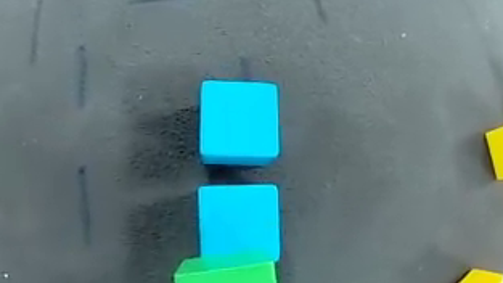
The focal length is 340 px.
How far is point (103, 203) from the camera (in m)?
0.157
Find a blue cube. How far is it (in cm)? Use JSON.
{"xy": [238, 108], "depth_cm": 12.8}
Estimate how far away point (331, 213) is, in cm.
15.4
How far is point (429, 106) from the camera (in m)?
0.157
